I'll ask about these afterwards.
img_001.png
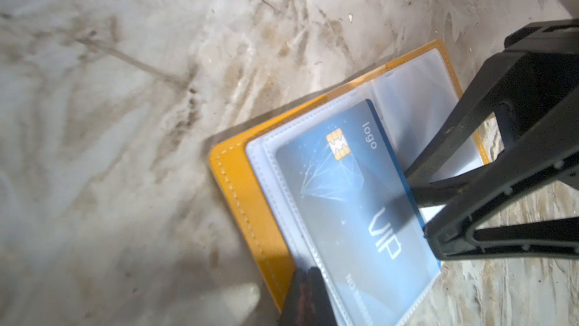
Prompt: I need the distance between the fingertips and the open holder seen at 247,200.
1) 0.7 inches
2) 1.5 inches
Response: 2)

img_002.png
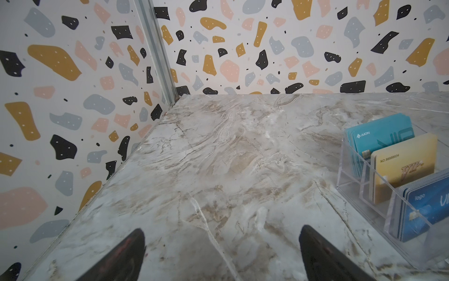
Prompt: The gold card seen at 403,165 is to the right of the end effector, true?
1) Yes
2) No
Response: 1)

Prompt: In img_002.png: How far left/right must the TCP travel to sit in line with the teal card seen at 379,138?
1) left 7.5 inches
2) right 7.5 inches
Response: 2)

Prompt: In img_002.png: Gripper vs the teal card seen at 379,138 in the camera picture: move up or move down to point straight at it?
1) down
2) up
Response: 2)

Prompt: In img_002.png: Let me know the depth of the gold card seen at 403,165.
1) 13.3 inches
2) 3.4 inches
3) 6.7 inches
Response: 3)

